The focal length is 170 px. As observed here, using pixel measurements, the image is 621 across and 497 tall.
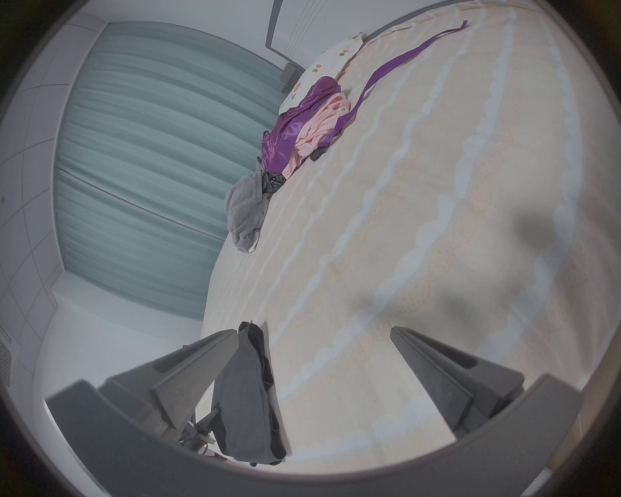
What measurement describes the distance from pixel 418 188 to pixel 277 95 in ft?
5.44

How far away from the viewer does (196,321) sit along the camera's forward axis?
7.316 feet

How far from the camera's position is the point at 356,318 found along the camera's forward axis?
0.429ft

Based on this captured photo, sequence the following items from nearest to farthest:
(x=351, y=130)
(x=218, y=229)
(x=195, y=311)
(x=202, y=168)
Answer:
(x=351, y=130), (x=202, y=168), (x=218, y=229), (x=195, y=311)

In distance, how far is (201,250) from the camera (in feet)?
5.48

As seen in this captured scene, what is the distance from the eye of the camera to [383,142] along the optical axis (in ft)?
0.56

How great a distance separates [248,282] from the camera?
39.9 cm

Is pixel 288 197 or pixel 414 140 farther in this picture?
pixel 288 197

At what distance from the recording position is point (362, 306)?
13.0 centimetres

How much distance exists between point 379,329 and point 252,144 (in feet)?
5.35

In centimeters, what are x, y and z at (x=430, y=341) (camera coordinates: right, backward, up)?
(5.6, -6.2, -4.3)

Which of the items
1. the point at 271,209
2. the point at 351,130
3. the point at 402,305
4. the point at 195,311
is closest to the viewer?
the point at 402,305

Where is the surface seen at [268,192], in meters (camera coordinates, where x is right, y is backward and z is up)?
(-0.126, -0.492, 0.174)

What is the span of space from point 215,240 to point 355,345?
1886mm

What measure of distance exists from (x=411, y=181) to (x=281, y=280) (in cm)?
21.8

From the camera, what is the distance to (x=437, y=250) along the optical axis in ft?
0.32

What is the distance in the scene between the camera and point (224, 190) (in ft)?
4.68

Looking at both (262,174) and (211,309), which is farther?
(211,309)

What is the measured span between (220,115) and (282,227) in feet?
4.80

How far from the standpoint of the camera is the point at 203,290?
195.7 centimetres

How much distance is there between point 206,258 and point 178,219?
547 millimetres

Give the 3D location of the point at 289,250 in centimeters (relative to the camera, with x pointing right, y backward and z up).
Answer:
(-3.3, -27.2, -0.2)

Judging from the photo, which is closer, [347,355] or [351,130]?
[347,355]
